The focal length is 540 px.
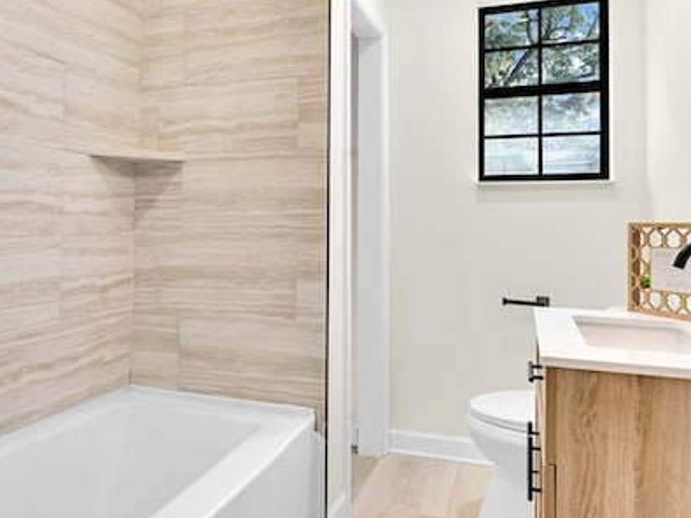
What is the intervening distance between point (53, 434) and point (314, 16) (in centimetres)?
166

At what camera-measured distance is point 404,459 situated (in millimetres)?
2678

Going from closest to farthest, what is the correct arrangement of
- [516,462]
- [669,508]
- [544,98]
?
[669,508], [516,462], [544,98]

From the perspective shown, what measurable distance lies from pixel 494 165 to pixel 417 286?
27.5 inches

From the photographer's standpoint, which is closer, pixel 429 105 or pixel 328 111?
pixel 328 111

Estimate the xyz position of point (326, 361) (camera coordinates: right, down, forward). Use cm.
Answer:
(-7, 37, 197)

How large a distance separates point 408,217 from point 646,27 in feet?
4.39

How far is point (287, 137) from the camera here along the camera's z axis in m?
1.99

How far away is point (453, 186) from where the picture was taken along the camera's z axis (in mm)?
2606

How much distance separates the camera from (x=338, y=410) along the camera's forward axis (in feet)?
6.81

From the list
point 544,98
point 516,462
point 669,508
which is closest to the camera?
point 669,508

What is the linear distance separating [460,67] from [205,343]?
1739mm

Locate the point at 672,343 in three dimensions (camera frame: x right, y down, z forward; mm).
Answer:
(932, 240, 1520)

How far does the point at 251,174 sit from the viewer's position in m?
2.04

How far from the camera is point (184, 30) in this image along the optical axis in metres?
2.13

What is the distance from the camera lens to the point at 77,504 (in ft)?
5.87

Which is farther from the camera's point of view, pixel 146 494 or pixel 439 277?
pixel 439 277

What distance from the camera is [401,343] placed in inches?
108

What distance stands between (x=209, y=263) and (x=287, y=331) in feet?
1.36

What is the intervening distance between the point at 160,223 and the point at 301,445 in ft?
3.37

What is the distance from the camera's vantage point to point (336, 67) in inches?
78.1

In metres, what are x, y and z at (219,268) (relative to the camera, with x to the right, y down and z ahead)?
(-0.48, 0.03, 2.10)

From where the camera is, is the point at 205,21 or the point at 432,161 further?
the point at 432,161
